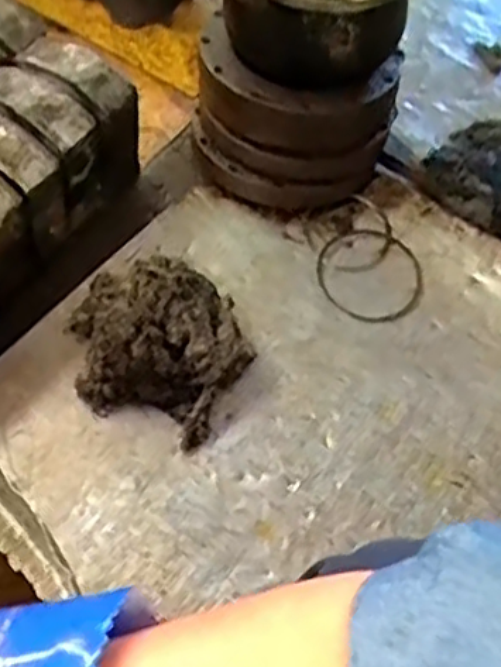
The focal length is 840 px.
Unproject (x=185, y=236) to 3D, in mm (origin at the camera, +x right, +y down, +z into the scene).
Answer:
(-77, -115, 1002)

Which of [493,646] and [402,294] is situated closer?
[493,646]

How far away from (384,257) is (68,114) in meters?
0.398

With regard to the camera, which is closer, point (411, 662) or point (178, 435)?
point (411, 662)

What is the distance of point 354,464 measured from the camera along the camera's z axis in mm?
892

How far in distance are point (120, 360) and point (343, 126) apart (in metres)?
0.376

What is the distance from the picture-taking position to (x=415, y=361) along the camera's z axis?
3.111 feet

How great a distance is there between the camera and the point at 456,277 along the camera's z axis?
3.228ft

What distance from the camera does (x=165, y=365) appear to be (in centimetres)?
87.9

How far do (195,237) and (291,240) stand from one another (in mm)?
114

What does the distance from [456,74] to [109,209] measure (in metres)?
0.503

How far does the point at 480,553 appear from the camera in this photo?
0.280m

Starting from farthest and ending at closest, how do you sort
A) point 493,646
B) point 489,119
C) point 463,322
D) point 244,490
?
point 489,119, point 463,322, point 244,490, point 493,646

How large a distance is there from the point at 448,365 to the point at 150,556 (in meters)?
0.388

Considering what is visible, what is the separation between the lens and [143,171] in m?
1.093

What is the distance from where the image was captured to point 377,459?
2.946ft

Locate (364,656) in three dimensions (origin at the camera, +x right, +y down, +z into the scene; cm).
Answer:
(3.8, 10.8, 28.1)

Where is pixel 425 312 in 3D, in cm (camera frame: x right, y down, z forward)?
(19.8, -2.3, 97.9)

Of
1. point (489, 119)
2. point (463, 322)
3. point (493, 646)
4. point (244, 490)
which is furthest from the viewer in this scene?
point (489, 119)

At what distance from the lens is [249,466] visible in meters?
0.880

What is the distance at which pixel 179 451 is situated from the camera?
87.9 centimetres

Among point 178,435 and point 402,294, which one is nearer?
point 178,435

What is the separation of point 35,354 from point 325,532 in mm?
362
